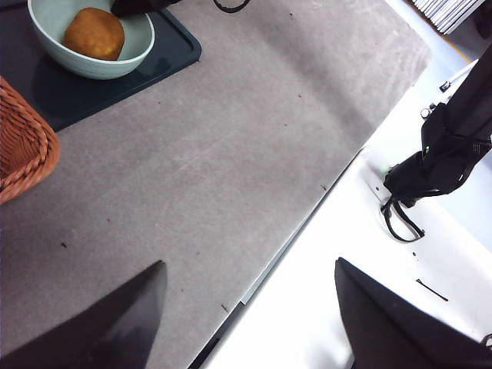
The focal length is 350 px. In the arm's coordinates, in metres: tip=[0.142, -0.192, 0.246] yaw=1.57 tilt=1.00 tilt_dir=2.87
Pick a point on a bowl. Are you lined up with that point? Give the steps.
Bowl: pixel (51, 15)
Spot straight below the gripper: (151, 357)
Offset right in the image ~ -0.163 m
Offset up in the image ~ 0.319 m
Image right, in the arm's axes = (cos(yaw), sin(yaw)) = (cos(1.57), sin(1.57)) = (0.001, 1.000)
Image up, in the arm's axes = (-sin(yaw), cos(yaw)) = (-1.000, 0.001)
Move = offset right * image right + offset up * image up = -0.163 * (0.001, 1.000) + 0.319 * (-1.000, 0.001) = (-0.319, -0.163) m
Target = tip + move = (0.142, -0.192) + (-0.319, -0.163) = (-0.177, -0.355) m
Distance to move = sqrt((-0.319)**2 + (-0.163)**2) = 0.358 m
Lined up (within 0.02 m)? 0.358 >= 0.02, so no
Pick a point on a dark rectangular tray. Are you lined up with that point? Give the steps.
Dark rectangular tray: pixel (65, 98)
Spot straight below the gripper: (151, 357)
Offset right in the image ~ -0.128 m
Offset up in the image ~ 0.239 m
Image right, in the arm's axes = (cos(yaw), sin(yaw)) = (cos(1.57), sin(1.57)) = (0.001, 1.000)
Image up, in the arm's axes = (-sin(yaw), cos(yaw)) = (-1.000, 0.001)
Move = offset right * image right + offset up * image up = -0.128 * (0.001, 1.000) + 0.239 * (-1.000, 0.001) = (-0.239, -0.128) m
Target = tip + move = (0.142, -0.192) + (-0.239, -0.128) = (-0.097, -0.320) m
Distance to move = sqrt((-0.239)**2 + (-0.128)**2) = 0.271 m
Lined up (within 0.02 m)? 0.271 >= 0.02, so no
